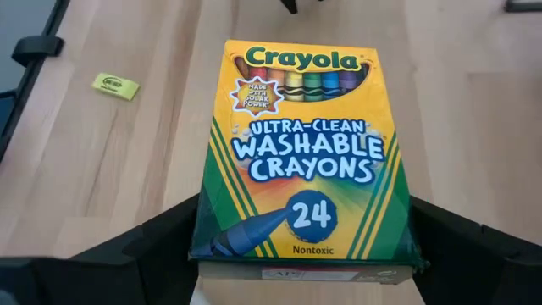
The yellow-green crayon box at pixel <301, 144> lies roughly 2.6cm from the fingertips.
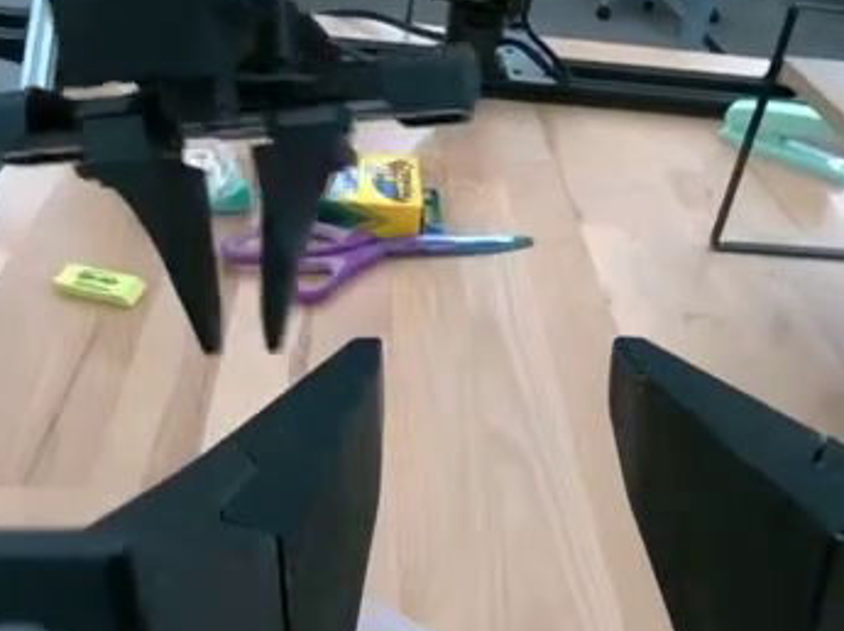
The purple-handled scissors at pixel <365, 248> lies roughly 40.5cm from the fingertips.
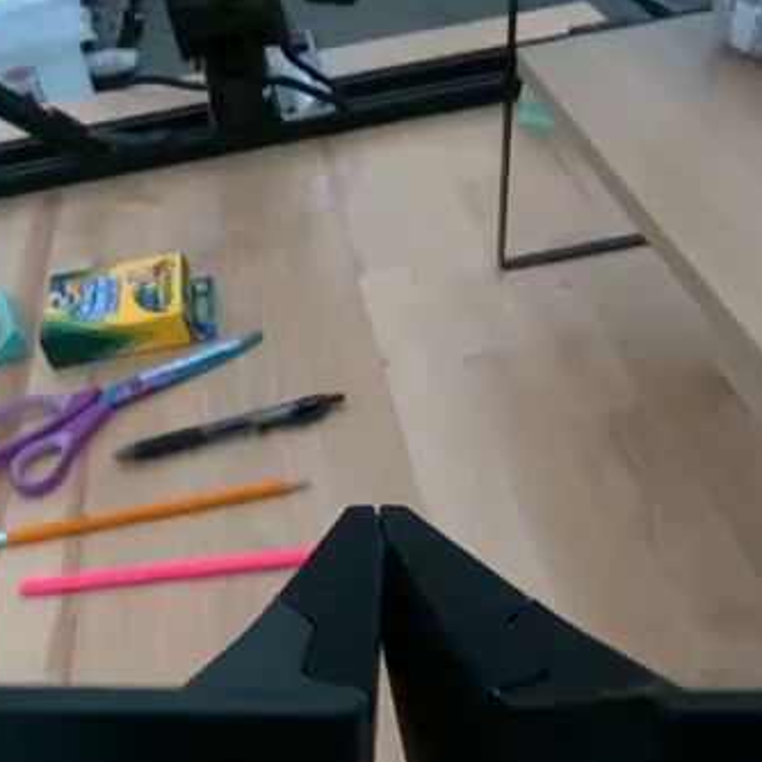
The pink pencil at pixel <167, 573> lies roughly 28.7cm from the fingertips.
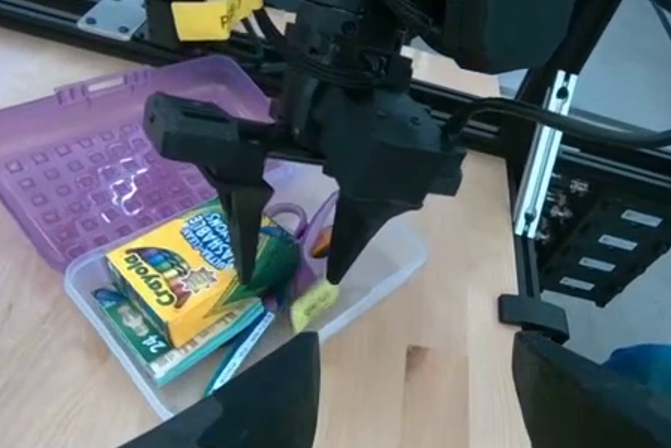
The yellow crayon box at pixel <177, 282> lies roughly 22.0cm from the fingertips.
